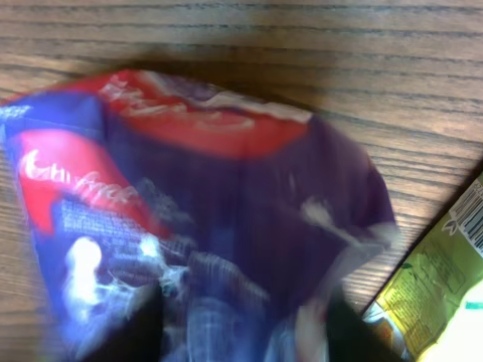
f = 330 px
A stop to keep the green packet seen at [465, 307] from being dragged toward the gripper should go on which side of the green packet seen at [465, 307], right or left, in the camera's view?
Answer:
left
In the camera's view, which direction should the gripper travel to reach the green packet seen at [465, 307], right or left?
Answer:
right
